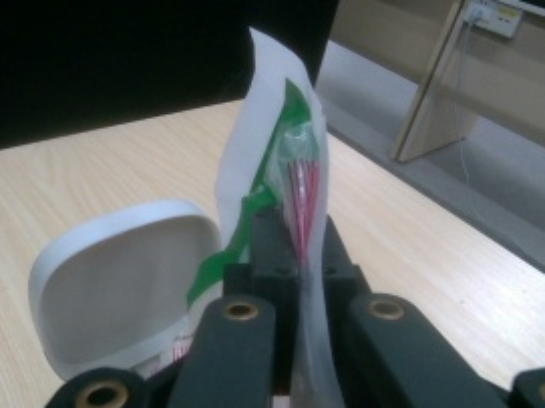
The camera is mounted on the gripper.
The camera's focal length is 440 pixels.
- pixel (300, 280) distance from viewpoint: 8.3 centimetres.
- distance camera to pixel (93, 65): 80.6 centimetres.
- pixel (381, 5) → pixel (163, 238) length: 183.2 centimetres.
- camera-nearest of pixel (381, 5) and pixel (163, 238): Pixel (163, 238).
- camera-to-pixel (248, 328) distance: 6.6 centimetres.
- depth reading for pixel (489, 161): 216.2 centimetres.
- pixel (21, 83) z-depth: 73.3 centimetres.
